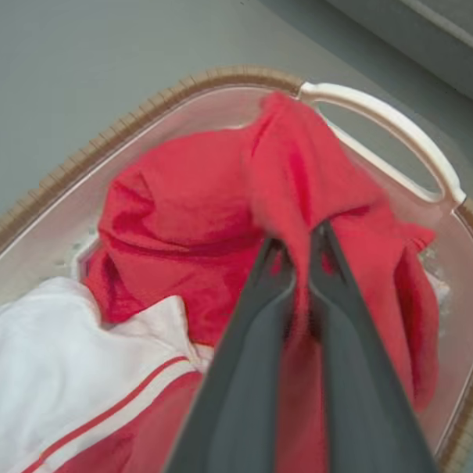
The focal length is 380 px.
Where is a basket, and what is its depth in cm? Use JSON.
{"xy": [34, 245], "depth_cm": 20.2}
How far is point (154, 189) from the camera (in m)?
0.201
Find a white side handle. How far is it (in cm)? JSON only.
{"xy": [339, 95], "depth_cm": 21.6}
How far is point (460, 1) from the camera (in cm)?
28.7
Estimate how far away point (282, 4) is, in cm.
44.5
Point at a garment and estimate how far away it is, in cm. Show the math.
Pixel: (44, 386)
Edge pixels: (3, 306), (80, 453)
Span in the image = sqrt((80 - 3)^2 + (453 - 306)^2) = 166 px
Actual span ≈ 8.7 cm
Depth = focal length * actual span / span in the image = 380 * 8.7 / 166 = 19.9 cm
